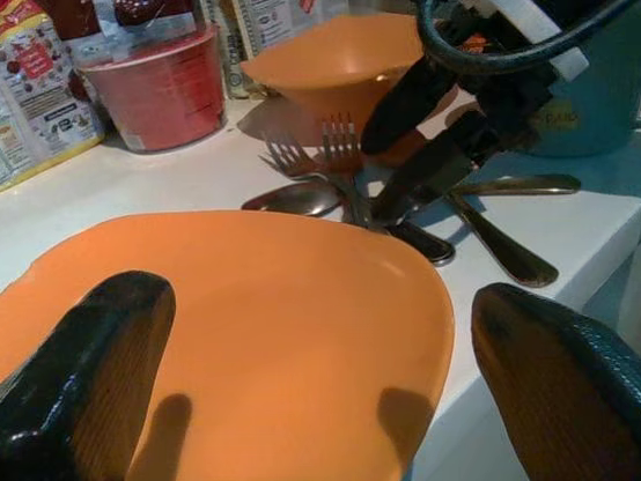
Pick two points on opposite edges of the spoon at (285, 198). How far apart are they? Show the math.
True size ≈ 5.8 cm
Endpoints: (253, 198), (339, 198)
Apparent size = 339 - 253 = 86 px
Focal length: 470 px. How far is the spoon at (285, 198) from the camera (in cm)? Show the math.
Distance = focal length * true size / apparent size = 470 * 5.8 / 86 = 31.7 cm
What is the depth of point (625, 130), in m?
0.27
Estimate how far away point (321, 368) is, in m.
0.18
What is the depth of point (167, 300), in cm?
9.7
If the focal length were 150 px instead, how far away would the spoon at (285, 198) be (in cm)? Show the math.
Distance = focal length * true size / apparent size = 150 * 5.8 / 86 = 10.1 cm
